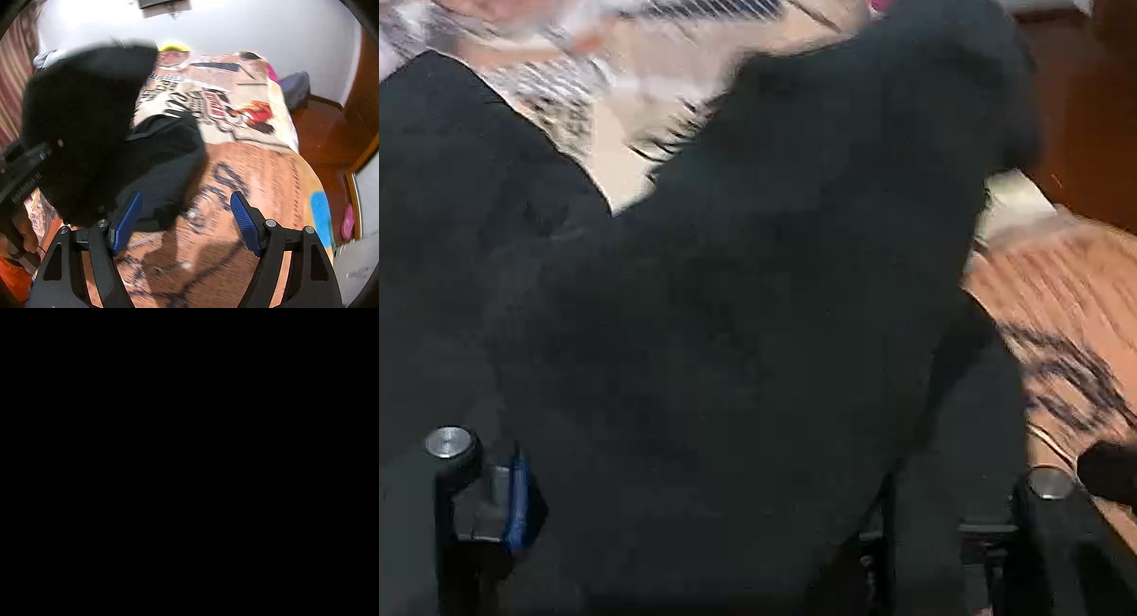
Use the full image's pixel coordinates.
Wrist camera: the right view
**Question:** Say which is more distant from the camera: the spot at <714, 594> or the spot at <1125, 89>.
Options: the spot at <1125, 89> | the spot at <714, 594>
**Answer:** the spot at <1125, 89>

**Question:** I'd like to know which is nearer the camera: the spot at <450, 36> or the spot at <813, 320>.
Options: the spot at <813, 320> | the spot at <450, 36>
**Answer:** the spot at <813, 320>

**Question:** Which sits further from the lens, the spot at <1111, 113> or the spot at <1035, 282>?
Options: the spot at <1035, 282> | the spot at <1111, 113>
**Answer:** the spot at <1111, 113>

**Question:** Could you work out the distance between the spot at <1125, 89> and the spot at <1035, 282>?
Options: 37 in | 71 in | 20 in
**Answer:** 71 in

**Question:** At what distance from the camera does the spot at <1083, 110> appear?
Options: 39 in | 59 in | 26 in | 88 in
**Answer:** 59 in

**Question:** What is the Euclidean distance between the spot at <450, 36> and the spot at <714, 594>?
Options: 17 in | 33 in | 23 in | 12 in
**Answer:** 23 in

